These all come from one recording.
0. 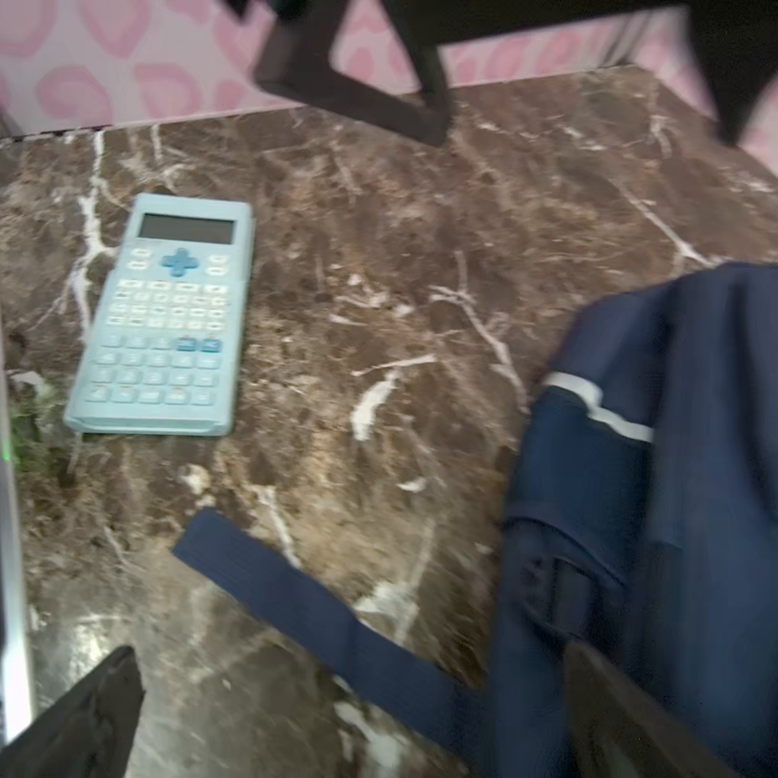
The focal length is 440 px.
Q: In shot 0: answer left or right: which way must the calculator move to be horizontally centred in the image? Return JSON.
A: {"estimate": "right"}
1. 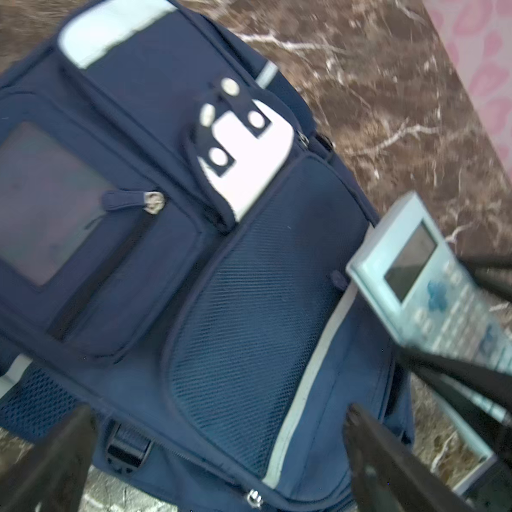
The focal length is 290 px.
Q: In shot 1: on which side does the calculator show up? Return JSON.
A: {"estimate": "right"}
